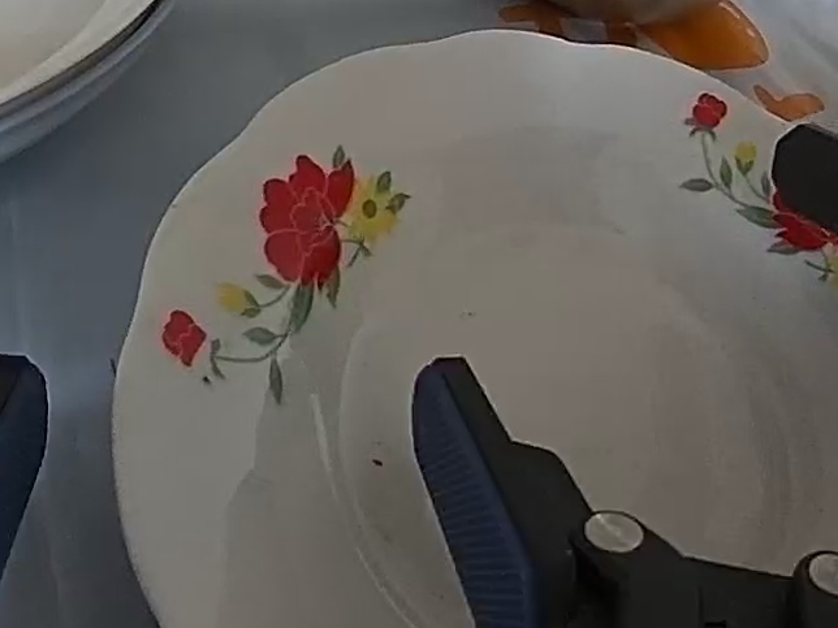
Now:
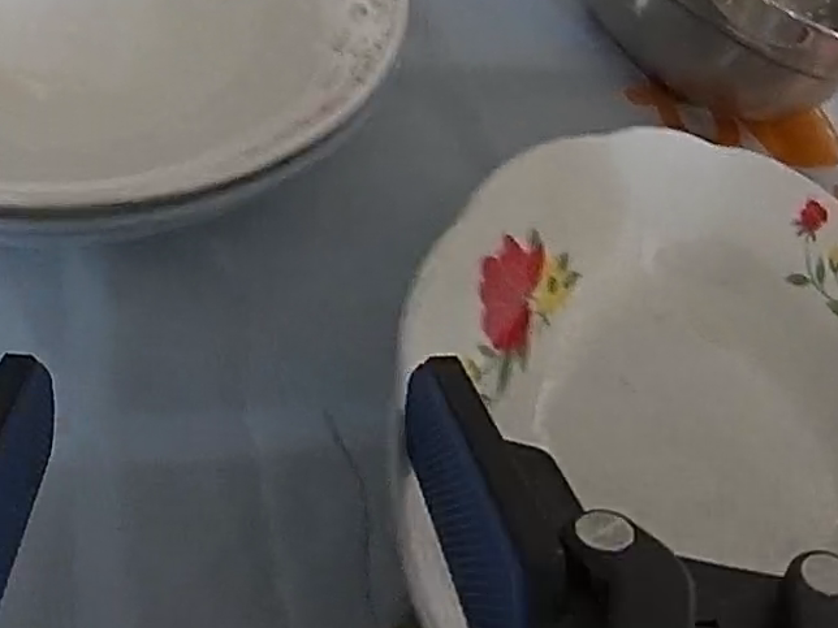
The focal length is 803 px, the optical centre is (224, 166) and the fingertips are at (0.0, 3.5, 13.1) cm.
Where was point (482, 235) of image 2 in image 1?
[264, 157]
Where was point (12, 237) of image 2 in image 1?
out of view
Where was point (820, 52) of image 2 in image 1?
out of view
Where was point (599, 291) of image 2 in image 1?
[436, 213]
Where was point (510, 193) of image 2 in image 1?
[299, 110]
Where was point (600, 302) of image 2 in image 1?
[439, 225]
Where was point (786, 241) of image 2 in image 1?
[677, 142]
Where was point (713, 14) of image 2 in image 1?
out of view
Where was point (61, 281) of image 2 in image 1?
out of view
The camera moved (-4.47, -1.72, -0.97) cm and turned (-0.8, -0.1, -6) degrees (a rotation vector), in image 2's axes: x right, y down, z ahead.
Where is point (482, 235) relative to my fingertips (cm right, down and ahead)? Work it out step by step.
Match in image 1: (264, 157)
Lens distortion: small
Corrected for the turn = (264, 157) rotated by (0.8, 0.1, 6) degrees = (267, 150)
Parallax in x = 267 - 482 = -215 px
Pixels from centre = 267 - 224 = 43 px
Depth = (focal length * move right - pixels from centre * move ahead) / parallax = (803 * (-4.47) - 43 * (-0.97)) / (-215) = (-3589.41 - (-41.71)) / (-215) = -3547.7 / (-215) = 16.5 cm
Right of the camera: about 5.5 cm
Down from the camera: about 1.5 cm
Offset = (right, down, depth) - fingertips = (5.5, 1.5, 16.5) - (0.0, 3.5, 13.1) = (5.5, -2.0, 3.4) cm
Between the fingers? no
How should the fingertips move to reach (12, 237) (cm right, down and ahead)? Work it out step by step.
Match in image 1: out of view, so can't triangulate
Estimated depth: about 14.2 cm
Right of the camera: about -3.9 cm
Down from the camera: about 1.3 cm
Offset = (right, down, depth) - fingertips = (-3.9, 1.3, 14.2) - (0.0, 3.5, 13.1) = (-3.9, -2.2, 1.1) cm
Between the fingers? no
